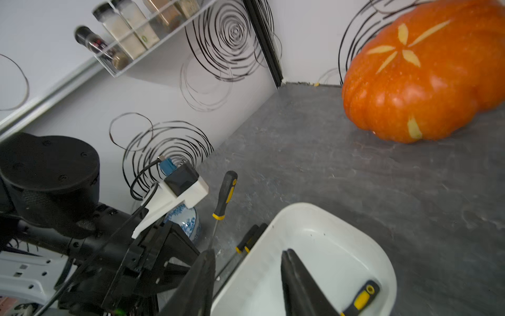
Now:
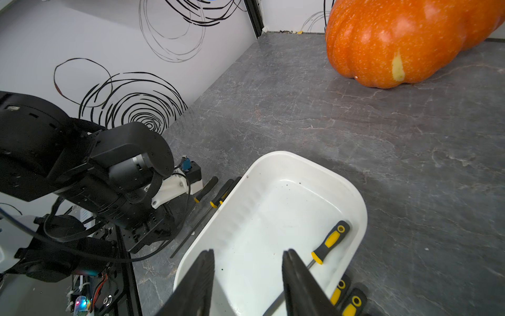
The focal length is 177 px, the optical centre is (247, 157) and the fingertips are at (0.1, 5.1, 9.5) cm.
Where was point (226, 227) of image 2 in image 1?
[252, 277]
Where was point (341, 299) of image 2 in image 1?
out of view
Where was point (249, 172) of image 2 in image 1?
[275, 222]
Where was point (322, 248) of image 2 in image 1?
[352, 309]
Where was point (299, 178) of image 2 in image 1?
[324, 230]
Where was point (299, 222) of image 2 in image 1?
[325, 277]
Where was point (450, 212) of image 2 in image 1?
[489, 281]
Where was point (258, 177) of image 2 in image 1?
[283, 227]
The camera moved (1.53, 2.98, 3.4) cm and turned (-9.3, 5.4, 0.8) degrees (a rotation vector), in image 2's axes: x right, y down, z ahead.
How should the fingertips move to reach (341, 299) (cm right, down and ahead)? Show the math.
Match in image 1: out of view, so can't triangulate
Depth ≈ 20.0 cm
Right of the camera ≈ 10.7 cm
Down from the camera ≈ 15.0 cm
From the fingertips = (right, down, depth) − fingertips = (10.7, 15.0, 20.0) − (0.1, 5.1, 9.5) = (10.6, 9.9, 10.5) cm
Would closing now pinch that exact spot? no
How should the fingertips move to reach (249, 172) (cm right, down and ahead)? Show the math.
Match in image 1: (275, 222)
Lens distortion: small, but non-square pixels can throw off triangulation
Depth ≈ 27.4 cm
Right of the camera ≈ 0.3 cm
Down from the camera ≈ 2.1 cm
From the fingertips = (right, down, depth) − fingertips = (0.3, 2.1, 27.4) − (0.1, 5.1, 9.5) = (0.2, -3.0, 17.9) cm
Would closing now pinch that exact spot? no
